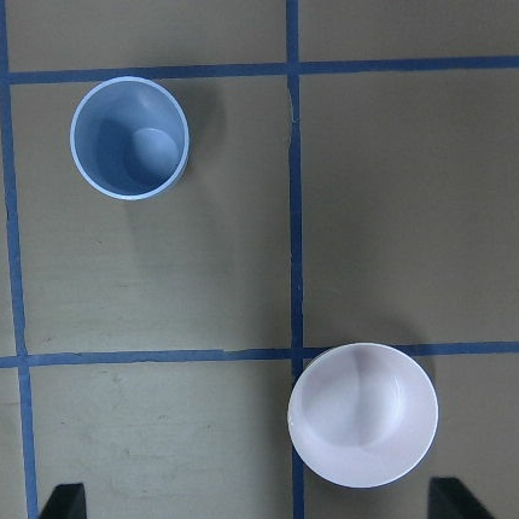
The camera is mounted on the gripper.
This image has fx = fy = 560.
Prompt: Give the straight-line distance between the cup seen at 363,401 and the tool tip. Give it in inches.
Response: 13.7

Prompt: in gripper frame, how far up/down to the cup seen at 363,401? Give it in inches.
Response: 2.8 down

